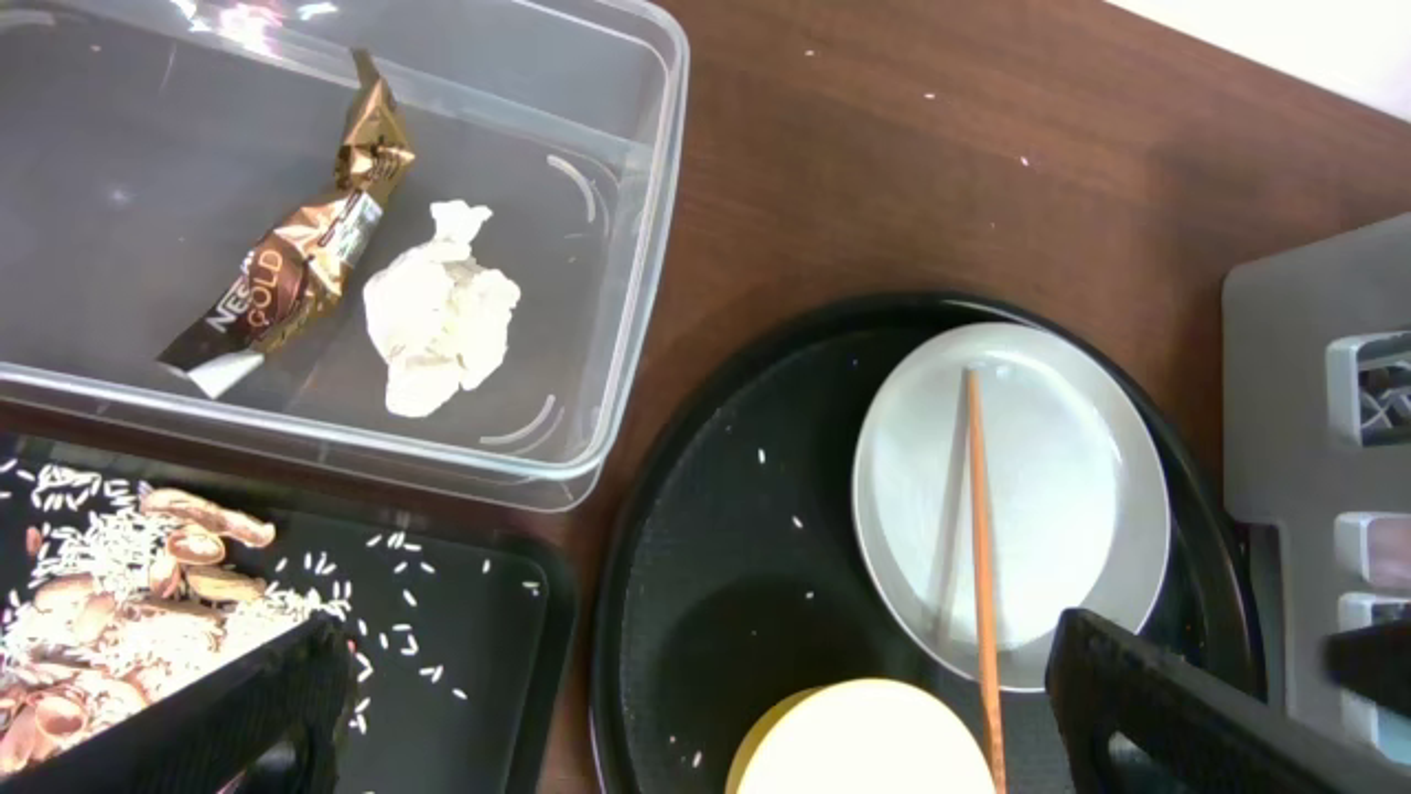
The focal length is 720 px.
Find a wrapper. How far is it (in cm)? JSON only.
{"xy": [287, 290], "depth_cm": 29.1}
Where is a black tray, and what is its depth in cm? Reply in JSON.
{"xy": [741, 614], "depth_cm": 33.9}
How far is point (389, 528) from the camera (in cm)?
30.9
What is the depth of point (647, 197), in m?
0.270
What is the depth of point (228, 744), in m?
0.071
